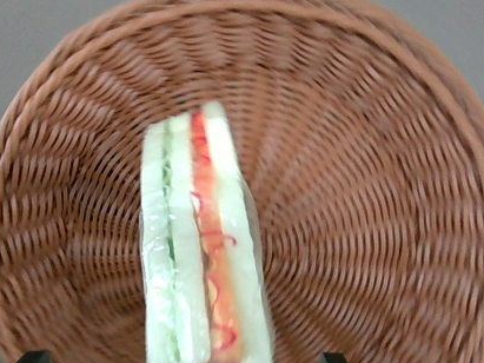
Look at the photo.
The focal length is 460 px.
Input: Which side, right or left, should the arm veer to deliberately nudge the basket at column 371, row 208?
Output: right
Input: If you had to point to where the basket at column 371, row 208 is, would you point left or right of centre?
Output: right
